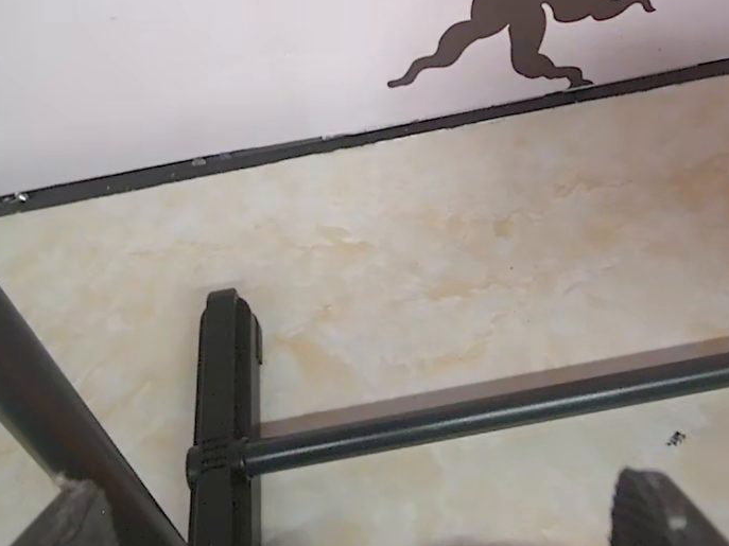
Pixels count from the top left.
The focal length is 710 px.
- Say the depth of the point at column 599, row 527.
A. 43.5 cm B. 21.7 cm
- A
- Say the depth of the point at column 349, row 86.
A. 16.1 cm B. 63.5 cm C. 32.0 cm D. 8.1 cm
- B
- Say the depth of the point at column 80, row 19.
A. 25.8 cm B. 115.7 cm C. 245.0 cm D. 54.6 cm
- D
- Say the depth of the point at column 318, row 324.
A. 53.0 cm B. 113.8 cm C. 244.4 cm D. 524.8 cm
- A
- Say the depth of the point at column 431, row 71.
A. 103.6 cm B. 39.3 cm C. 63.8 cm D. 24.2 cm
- C
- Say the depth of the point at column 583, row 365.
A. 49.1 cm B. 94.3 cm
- A
